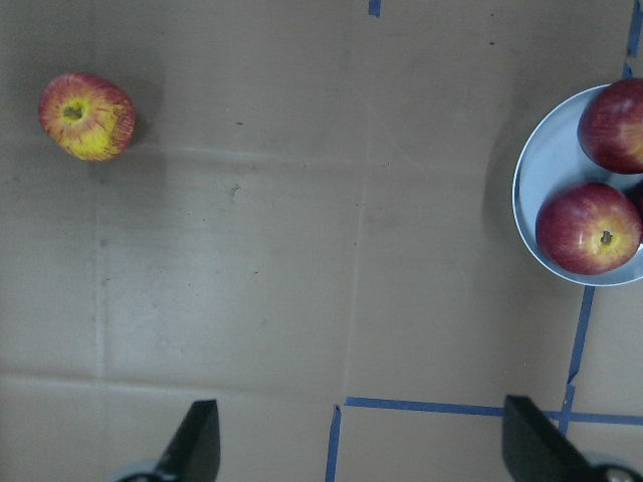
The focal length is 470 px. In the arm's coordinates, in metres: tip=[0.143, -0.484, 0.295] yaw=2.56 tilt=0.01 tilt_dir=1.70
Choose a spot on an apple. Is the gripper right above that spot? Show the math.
Apple: pixel (87, 114)
Going straight down, the gripper lands at: (336, 268)
Offset right in the picture ≈ -0.197 m
Offset up in the picture ≈ 0.139 m
Picture right, in the arm's axes = (cos(yaw), sin(yaw)) = (cos(2.56), sin(2.56)) = (-0.836, 0.549)
Picture up, in the arm's axes = (-sin(yaw), cos(yaw)) = (-0.549, -0.836)
Move = offset right · picture right + offset up · picture up = -0.197 · (-0.836, 0.549) + 0.139 · (-0.549, -0.836) = (0.088, -0.224) m
Target = tip + move = (0.143, -0.484) + (0.088, -0.224) = (0.231, -0.708) m
Length of the move = √(0.088² + (-0.224)²) = 0.241 m
Lined up (within 0.02 m)? 0.241 ≥ 0.02, so no
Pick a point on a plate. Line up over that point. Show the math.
Plate: pixel (553, 161)
Going straight down, the gripper lands at: (336, 268)
Offset right in the picture ≈ 0.199 m
Offset up in the picture ≈ 0.098 m
Picture right, in the arm's axes = (cos(yaw), sin(yaw)) = (cos(2.56), sin(2.56)) = (-0.836, 0.549)
Picture up, in the arm's axes = (-sin(yaw), cos(yaw)) = (-0.549, -0.836)
Move = offset right · picture right + offset up · picture up = 0.199 · (-0.836, 0.549) + 0.098 · (-0.549, -0.836) = (-0.220, 0.027) m
Target = tip + move = (0.143, -0.484) + (-0.220, 0.027) = (-0.077, -0.457) m
Length of the move = √((-0.220)² + 0.027²) = 0.222 m
Lined up to begin with (within 0.02 m)? 0.222 ≥ 0.02, so no
